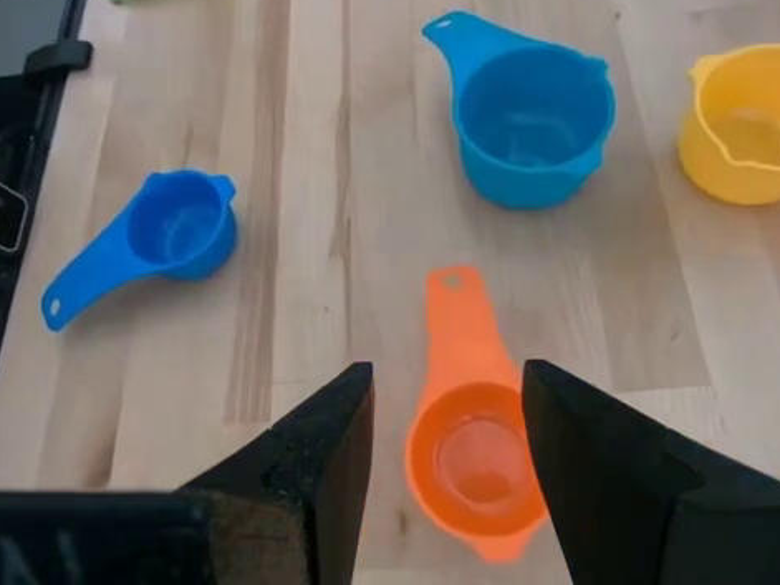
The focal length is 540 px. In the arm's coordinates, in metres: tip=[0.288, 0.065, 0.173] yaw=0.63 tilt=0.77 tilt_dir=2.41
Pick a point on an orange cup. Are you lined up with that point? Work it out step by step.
Orange cup: pixel (472, 439)
Where the gripper would land if lowered straight down: (485, 458)
Offset right in the picture ~ -0.006 m
Offset up in the picture ~ 0.009 m
Picture right, in the arm's axes = (cos(yaw), sin(yaw)) = (cos(0.63), sin(0.63)) = (0.808, 0.589)
Picture up, in the arm's axes = (-sin(yaw), cos(yaw)) = (-0.589, 0.808)
Move = offset right * picture right + offset up * picture up = -0.006 * (0.808, 0.589) + 0.009 * (-0.589, 0.808) = (-0.010, 0.004) m
Goal = tip + move = (0.288, 0.065) + (-0.010, 0.004) = (0.278, 0.069) m
Distance to move = sqrt((-0.010)**2 + 0.004**2) = 0.011 m
Lined up (within 0.02 m)? 0.011 < 0.02, so yes
